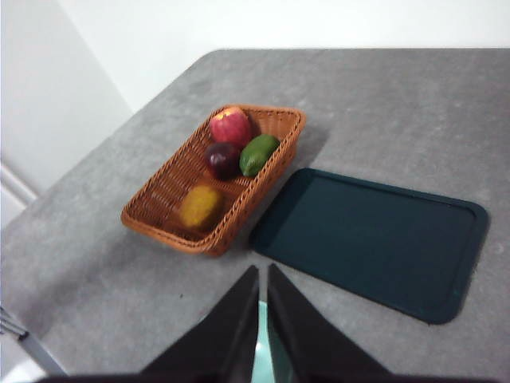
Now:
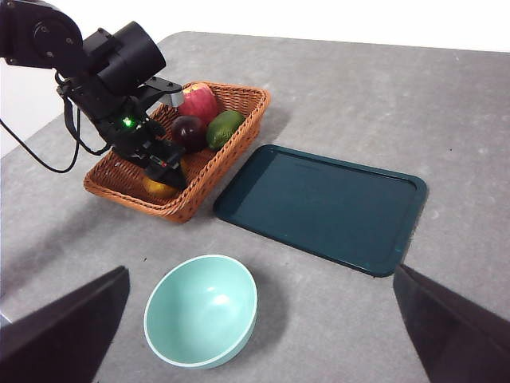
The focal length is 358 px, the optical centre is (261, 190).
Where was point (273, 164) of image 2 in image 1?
[311, 190]
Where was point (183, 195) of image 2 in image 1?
[216, 231]
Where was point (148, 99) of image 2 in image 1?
moved
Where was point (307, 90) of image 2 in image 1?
[346, 105]
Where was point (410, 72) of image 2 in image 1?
[462, 78]
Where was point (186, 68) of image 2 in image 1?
[221, 88]
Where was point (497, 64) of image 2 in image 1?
out of view
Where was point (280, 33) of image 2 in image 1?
[315, 45]
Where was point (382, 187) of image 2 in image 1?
[434, 216]
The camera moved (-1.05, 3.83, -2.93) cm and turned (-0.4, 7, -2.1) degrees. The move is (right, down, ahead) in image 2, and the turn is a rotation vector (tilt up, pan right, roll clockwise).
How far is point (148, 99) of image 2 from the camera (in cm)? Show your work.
Same point in image 1: it moved, so can't triangulate
Depth by eye ≈ 45.3 cm
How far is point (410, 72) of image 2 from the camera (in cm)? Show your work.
Same point in image 1: (462, 78)
Lens distortion: small
With the camera's turn undone = (462, 78) rotated by (0.4, -7, 2.1) degrees = (412, 88)
Disparity in y = 88 - 72 = 16 px
Pixels from centre = 88 - 190 = -102 px
Depth = (focal length · move down - pixels from centre · move ahead) / disparity = (358 · 3.83 - (-102) · (-2.93)) / 16 = (1371.14 - 298.86) / 16 = 1072.28 / 16 = 67.0 cm
